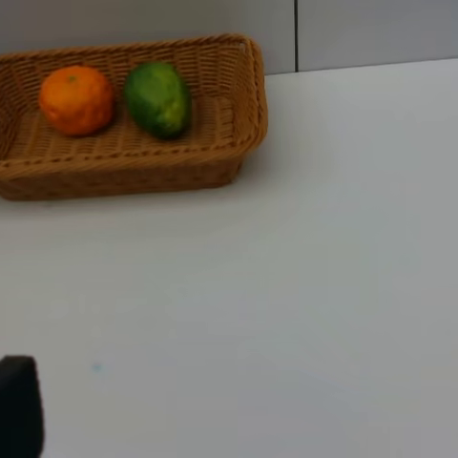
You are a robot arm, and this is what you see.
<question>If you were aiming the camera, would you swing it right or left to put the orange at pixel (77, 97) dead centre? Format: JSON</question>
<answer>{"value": "left"}</answer>
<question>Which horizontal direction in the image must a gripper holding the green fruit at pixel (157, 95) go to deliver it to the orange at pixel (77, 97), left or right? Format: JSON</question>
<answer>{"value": "left"}</answer>
